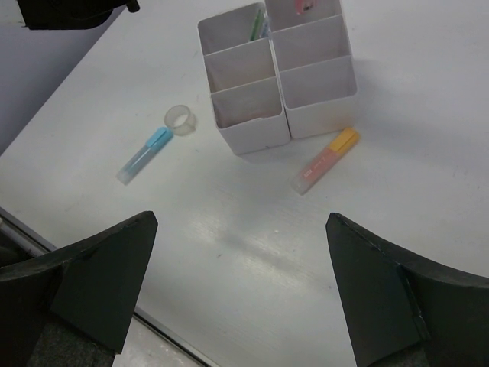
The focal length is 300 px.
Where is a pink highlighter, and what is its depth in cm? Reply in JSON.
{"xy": [347, 139], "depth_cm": 40.6}
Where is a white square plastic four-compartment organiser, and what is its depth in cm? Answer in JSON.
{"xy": [280, 87], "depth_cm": 38.5}
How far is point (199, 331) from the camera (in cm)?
36.5
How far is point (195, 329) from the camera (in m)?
0.37
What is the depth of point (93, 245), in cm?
9.7
